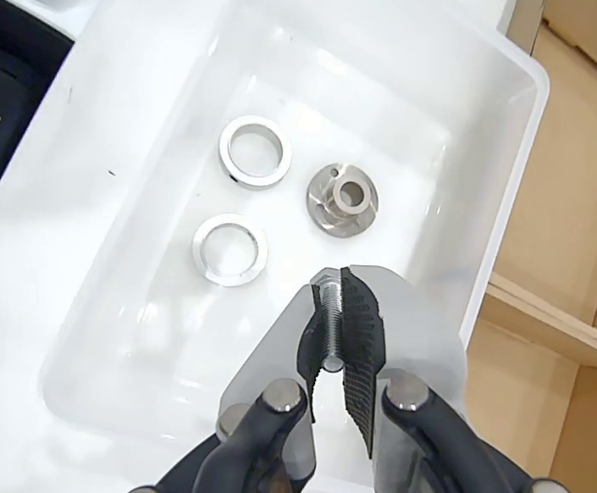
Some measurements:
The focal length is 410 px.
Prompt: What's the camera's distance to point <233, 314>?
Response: 29.3 cm

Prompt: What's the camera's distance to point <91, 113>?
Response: 29.2 cm

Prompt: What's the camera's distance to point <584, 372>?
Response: 34.9 cm

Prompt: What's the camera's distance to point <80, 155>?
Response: 28.8 cm

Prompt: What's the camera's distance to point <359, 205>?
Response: 29.9 cm

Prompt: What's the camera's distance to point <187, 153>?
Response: 30.1 cm

